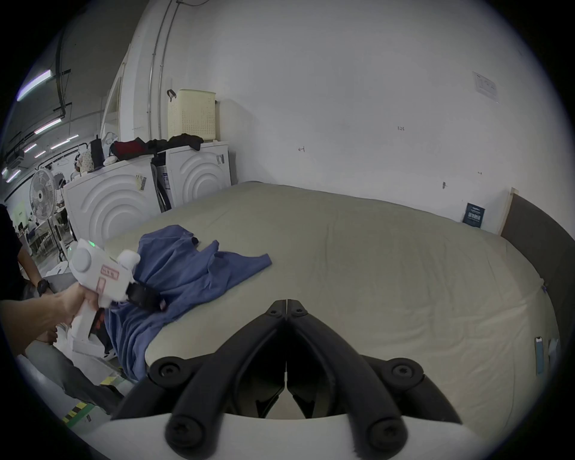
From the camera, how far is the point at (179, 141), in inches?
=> ~35.8 in.
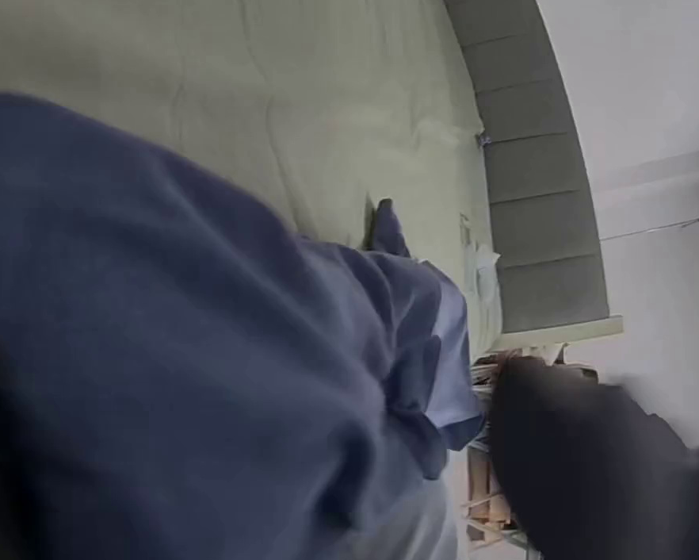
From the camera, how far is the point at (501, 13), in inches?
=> ~42.4 in.
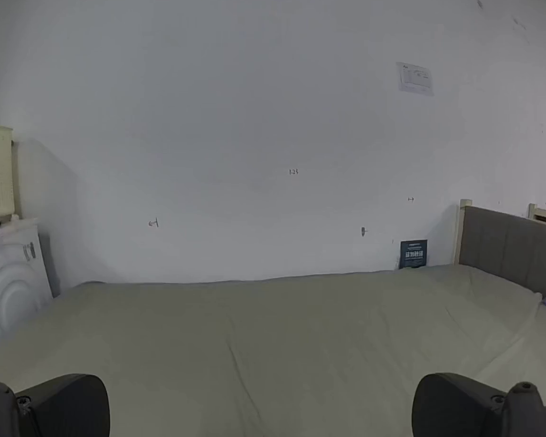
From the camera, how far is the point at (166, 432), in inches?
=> ~14.2 in.
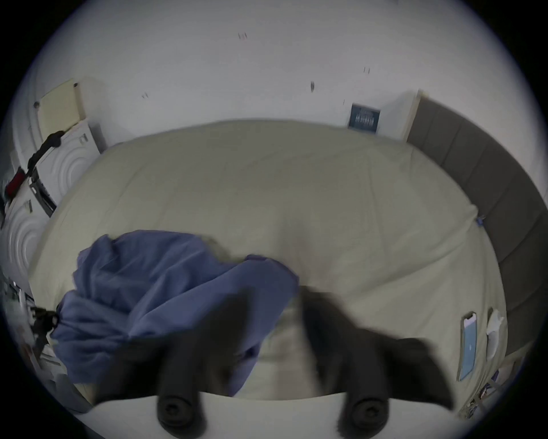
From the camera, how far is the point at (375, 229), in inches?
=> ~9.4 in.
